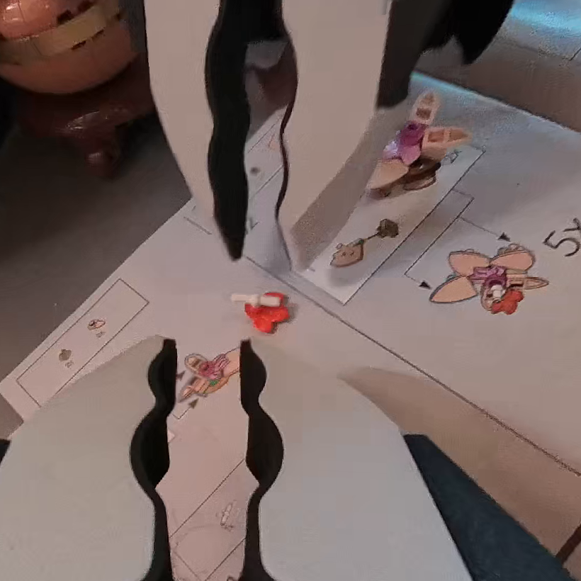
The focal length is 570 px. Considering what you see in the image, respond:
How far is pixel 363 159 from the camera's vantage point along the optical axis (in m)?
0.158

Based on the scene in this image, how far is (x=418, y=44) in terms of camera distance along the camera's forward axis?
0.138m

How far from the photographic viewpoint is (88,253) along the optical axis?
0.227 meters

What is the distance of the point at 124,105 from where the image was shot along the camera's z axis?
233 millimetres

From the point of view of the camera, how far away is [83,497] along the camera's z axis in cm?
7.6

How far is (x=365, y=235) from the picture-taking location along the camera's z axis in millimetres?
209

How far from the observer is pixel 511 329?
183 mm

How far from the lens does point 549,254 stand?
0.639 ft

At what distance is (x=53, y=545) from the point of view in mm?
68
